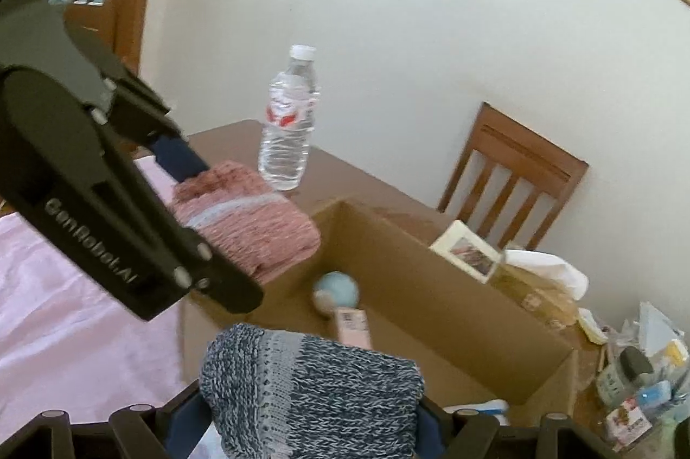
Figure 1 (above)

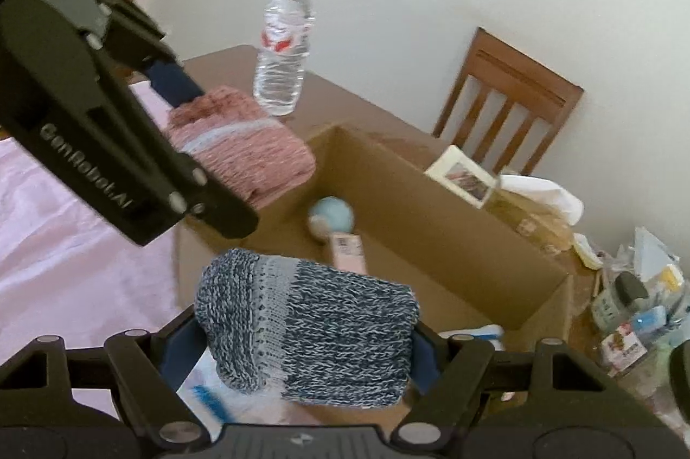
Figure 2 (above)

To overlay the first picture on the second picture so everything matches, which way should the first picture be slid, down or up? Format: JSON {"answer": "up"}
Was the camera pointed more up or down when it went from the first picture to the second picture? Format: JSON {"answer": "down"}
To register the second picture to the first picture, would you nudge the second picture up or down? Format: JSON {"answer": "down"}
